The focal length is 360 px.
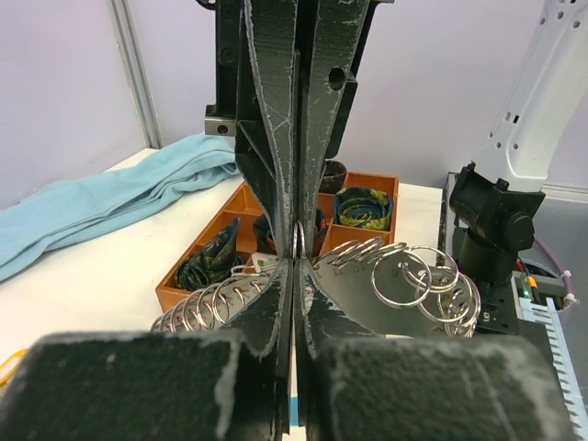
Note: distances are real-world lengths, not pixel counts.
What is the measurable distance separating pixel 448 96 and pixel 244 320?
685 millimetres

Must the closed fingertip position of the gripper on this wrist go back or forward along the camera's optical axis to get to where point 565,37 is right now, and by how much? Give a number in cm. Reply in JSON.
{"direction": "forward", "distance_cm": 15.3}

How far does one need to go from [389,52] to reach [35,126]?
66.6 centimetres

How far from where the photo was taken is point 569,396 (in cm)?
3.0

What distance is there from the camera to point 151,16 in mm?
764

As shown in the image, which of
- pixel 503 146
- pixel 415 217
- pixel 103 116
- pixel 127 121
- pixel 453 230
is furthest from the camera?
pixel 127 121

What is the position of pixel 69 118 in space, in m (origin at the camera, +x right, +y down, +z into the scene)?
(-0.465, -0.206, 0.717)

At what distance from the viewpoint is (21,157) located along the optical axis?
2.113 ft

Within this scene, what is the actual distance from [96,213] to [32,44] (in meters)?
0.337

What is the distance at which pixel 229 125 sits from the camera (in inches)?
7.68

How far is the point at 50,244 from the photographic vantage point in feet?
1.756

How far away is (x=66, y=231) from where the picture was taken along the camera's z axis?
0.551 meters

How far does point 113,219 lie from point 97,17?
458 mm

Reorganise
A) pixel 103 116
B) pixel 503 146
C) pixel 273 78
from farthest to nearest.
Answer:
1. pixel 103 116
2. pixel 503 146
3. pixel 273 78

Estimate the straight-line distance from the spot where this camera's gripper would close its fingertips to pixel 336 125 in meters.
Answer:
0.089

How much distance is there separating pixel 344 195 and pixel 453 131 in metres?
0.305

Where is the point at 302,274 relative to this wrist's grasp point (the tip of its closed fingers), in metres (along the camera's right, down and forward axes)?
(0.003, 0.000, -0.022)

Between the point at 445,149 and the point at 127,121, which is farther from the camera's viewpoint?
the point at 127,121

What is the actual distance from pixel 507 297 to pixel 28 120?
82.3cm

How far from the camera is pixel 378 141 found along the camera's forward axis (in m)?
0.743

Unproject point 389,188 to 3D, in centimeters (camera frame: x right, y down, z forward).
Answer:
(15.3, -5.3, 61.4)

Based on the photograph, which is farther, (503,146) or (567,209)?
(567,209)

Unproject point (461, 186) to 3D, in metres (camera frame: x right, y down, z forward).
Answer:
(0.189, -0.039, 0.417)

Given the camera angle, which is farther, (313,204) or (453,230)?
(453,230)

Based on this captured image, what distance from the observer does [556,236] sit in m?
0.546

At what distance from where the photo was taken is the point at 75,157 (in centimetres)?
74.7

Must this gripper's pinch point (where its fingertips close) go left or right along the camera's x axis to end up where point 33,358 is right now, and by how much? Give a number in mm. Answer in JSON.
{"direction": "left", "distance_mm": 22}
